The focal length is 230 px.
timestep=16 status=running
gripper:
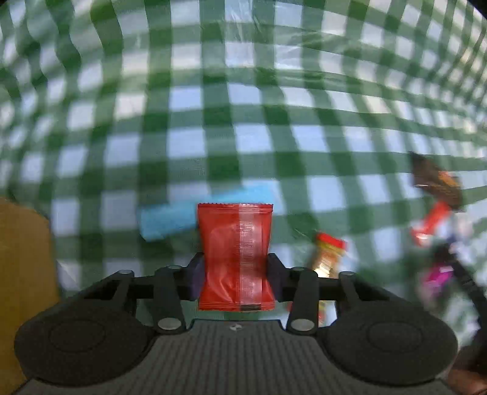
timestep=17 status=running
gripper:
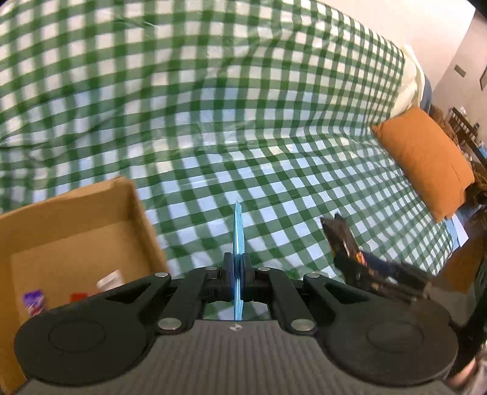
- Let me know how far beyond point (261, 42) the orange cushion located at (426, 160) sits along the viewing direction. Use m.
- 0.253 metres
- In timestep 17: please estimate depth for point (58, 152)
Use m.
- 0.373 metres
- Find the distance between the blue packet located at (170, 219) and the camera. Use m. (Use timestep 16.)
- 0.170 metres
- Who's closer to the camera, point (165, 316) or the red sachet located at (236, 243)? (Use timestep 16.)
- point (165, 316)
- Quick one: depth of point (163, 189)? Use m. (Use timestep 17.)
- 0.451 metres
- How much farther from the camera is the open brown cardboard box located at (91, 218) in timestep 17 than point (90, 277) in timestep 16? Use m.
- 0.163 metres
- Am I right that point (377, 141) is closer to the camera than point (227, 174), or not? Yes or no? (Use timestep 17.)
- no
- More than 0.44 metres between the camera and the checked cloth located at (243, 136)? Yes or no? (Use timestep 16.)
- no
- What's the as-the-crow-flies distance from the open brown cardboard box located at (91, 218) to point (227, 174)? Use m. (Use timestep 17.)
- 0.309 metres
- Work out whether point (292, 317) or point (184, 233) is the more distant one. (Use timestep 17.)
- point (184, 233)
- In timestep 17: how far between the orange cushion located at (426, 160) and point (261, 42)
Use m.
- 0.804 metres
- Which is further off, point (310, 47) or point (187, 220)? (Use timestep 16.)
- point (310, 47)
